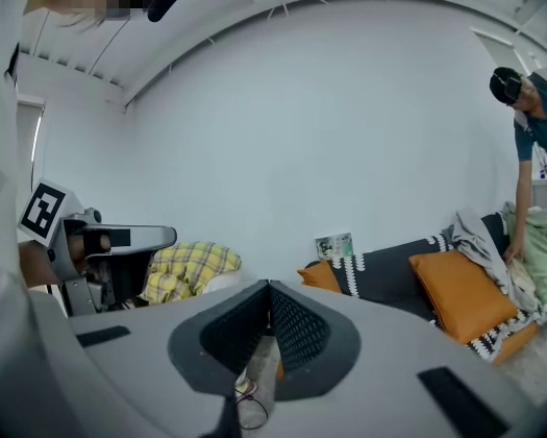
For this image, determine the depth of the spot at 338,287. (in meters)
Depth: 0.778 meters.

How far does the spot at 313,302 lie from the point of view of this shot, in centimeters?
Estimated at 7.9 centimeters.

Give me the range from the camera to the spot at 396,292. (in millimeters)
743 millimeters, roughly.

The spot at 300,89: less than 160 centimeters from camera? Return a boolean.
true

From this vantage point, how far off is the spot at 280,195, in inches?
Roughly 38.7 inches from the viewpoint.

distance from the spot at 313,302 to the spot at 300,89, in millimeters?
Roughly 1206 millimeters.

